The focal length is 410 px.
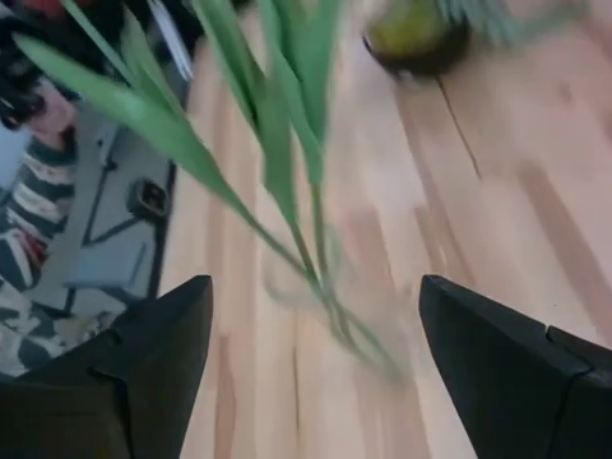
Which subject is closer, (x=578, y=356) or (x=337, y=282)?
(x=578, y=356)

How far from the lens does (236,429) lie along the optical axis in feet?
1.193

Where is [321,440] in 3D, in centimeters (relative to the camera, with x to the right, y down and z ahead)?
(1.2, 16.5, 32.4)

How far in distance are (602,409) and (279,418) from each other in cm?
32.8

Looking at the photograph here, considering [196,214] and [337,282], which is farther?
[196,214]

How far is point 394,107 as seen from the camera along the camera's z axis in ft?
1.433

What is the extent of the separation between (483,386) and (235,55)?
0.151m

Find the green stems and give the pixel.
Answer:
(281, 174)

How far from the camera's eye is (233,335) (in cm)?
41.5

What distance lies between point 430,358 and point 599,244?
14.3cm

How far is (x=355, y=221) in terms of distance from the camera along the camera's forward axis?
0.407m

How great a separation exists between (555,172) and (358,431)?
0.822ft

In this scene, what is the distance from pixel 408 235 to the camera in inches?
14.66

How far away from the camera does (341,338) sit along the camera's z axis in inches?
14.04

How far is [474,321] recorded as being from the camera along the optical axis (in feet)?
0.275

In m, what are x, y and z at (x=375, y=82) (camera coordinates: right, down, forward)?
(0.077, -0.165, 0.468)

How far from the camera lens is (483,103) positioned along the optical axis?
1.240 ft

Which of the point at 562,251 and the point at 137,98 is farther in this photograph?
the point at 562,251
